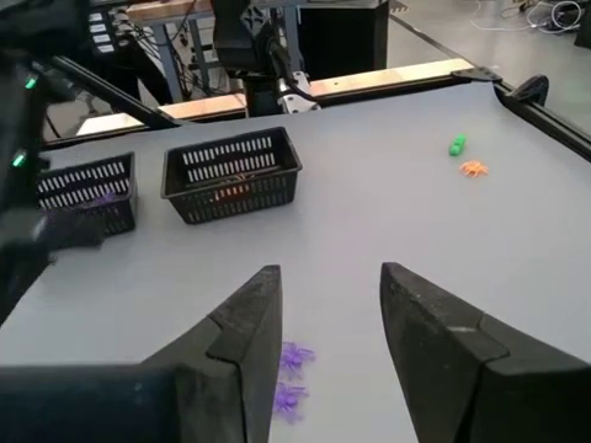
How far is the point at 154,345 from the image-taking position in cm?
34.0

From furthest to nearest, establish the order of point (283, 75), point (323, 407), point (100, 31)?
point (100, 31), point (283, 75), point (323, 407)

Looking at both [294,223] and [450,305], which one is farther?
[294,223]

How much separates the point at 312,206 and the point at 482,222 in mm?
181

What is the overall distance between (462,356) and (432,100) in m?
0.649

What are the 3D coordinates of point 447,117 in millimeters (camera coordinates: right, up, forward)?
(225, 154, 593)

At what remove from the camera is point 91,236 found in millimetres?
251

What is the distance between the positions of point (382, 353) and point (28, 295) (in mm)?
351

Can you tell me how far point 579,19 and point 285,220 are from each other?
3670mm

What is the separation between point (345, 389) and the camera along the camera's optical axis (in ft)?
0.964

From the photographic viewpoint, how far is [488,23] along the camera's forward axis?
349.8cm

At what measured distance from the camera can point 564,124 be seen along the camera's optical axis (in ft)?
1.715

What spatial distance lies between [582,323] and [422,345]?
313 millimetres

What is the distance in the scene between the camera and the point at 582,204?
415 millimetres

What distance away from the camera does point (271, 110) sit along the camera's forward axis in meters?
0.625

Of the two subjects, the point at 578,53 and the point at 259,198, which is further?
the point at 578,53

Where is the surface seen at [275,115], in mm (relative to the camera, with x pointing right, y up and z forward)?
(-33, 169, 635)

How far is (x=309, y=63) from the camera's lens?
245.9 centimetres

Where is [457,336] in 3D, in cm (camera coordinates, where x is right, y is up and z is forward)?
(2.7, -1.9, 6.6)

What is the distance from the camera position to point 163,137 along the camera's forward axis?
601mm

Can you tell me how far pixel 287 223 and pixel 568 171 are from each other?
0.329 m

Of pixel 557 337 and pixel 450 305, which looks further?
pixel 557 337

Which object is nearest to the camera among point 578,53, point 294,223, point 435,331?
point 435,331
